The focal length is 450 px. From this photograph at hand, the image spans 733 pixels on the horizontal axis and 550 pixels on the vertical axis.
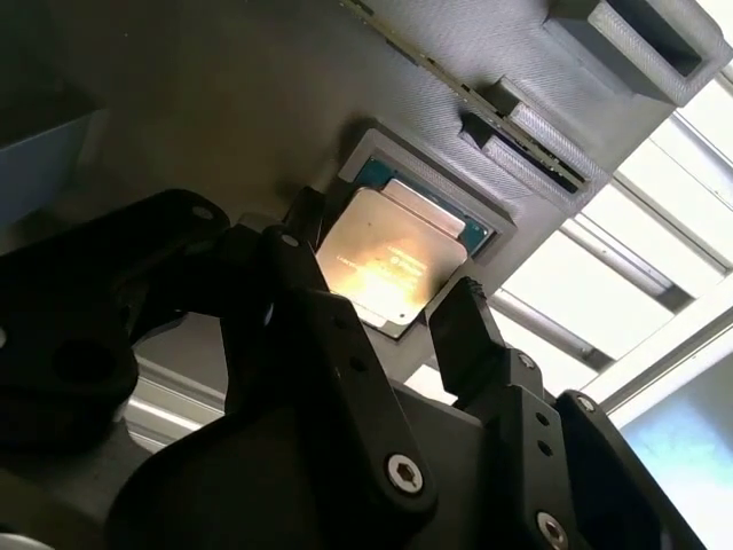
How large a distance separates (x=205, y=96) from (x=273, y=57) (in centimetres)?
2.3

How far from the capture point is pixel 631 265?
17.3 centimetres

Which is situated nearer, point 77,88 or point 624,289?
point 77,88

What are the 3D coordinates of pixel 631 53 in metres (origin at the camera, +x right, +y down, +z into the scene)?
(0.063, -0.053, 0.107)

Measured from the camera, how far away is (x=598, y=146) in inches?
5.45

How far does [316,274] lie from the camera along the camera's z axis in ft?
0.338

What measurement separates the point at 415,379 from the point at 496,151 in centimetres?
11.6

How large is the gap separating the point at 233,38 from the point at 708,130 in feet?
0.497

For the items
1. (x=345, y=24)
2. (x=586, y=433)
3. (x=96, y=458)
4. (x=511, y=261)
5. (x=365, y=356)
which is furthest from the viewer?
(x=511, y=261)

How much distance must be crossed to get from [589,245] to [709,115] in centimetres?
5.4

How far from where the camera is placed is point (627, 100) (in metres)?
0.131

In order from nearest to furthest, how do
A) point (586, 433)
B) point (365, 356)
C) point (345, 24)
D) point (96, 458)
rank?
point (96, 458)
point (365, 356)
point (586, 433)
point (345, 24)

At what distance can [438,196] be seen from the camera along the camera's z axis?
0.455 ft

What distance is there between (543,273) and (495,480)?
0.367ft

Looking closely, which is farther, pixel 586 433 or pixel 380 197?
pixel 380 197

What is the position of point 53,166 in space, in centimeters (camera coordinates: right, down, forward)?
(-8.9, -3.0, 12.7)

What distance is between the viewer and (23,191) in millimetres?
118

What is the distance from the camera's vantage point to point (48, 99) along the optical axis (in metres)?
0.128

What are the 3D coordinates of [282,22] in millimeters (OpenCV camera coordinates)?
(-23, -69, 123)

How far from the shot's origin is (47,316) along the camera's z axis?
6.3 cm

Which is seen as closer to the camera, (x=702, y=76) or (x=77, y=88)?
(x=702, y=76)

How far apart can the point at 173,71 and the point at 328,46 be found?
45 mm

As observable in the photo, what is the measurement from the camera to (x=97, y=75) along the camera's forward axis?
5.10 inches
